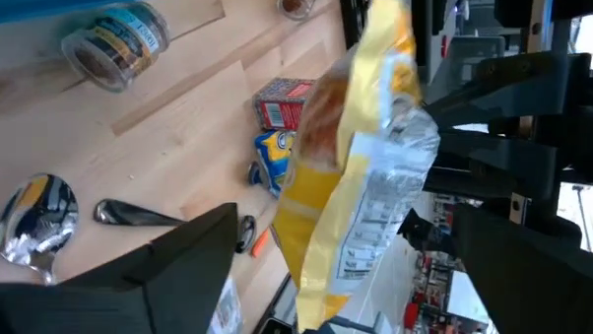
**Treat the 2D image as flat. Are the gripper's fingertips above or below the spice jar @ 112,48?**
below

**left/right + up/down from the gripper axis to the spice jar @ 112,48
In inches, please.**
5.3 left / 2.1 up

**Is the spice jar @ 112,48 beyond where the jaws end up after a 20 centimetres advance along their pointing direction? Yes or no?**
no

